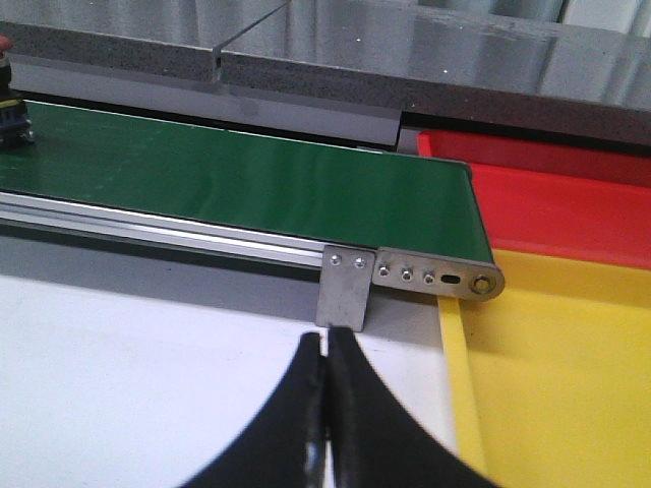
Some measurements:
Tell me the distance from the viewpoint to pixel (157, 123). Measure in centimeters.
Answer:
about 44.6 centimeters
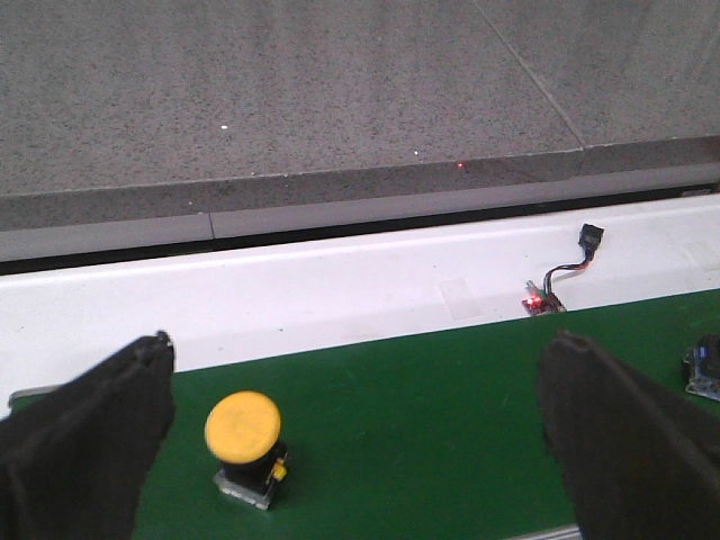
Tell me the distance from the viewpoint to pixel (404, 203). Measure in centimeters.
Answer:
about 57.6 centimeters
